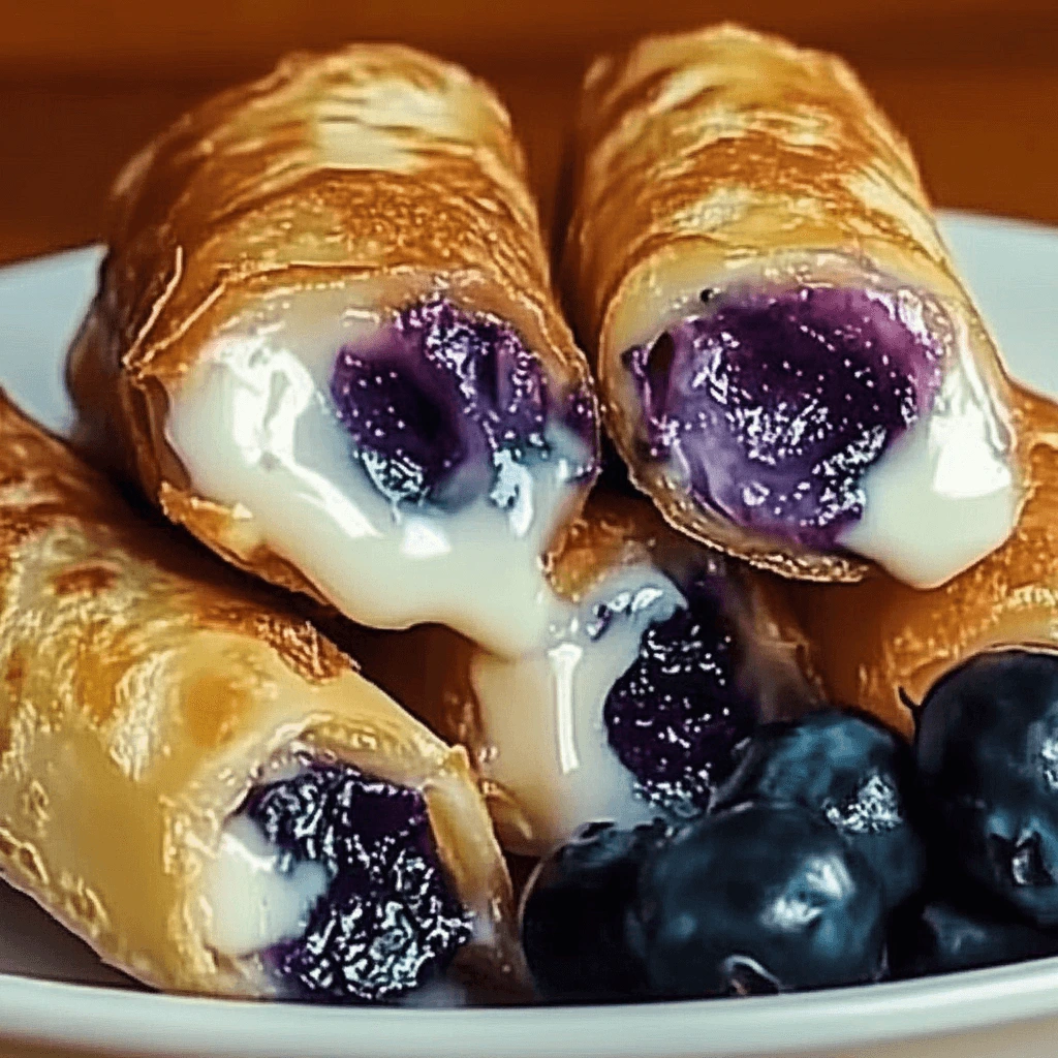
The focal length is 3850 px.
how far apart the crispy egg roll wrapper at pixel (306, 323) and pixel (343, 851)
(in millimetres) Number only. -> 41
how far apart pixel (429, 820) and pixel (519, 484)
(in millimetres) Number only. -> 27
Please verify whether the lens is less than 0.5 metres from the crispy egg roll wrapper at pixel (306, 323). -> yep
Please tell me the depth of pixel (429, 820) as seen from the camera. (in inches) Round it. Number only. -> 11
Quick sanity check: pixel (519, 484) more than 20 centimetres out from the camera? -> yep
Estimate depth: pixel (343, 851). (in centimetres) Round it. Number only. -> 29
